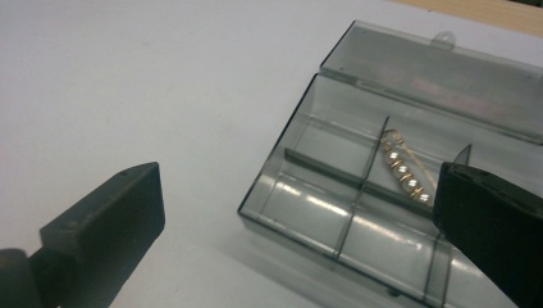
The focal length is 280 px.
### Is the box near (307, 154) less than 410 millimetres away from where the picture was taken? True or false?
True

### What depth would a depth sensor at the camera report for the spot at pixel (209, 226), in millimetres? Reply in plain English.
In this image, the depth of the spot at pixel (209, 226) is roughly 204 millimetres.

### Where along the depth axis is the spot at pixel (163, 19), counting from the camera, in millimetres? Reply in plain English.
The scene depth at the spot at pixel (163, 19) is 338 millimetres.

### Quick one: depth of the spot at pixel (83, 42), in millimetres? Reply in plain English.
In camera coordinates, the spot at pixel (83, 42) has a depth of 324 millimetres.

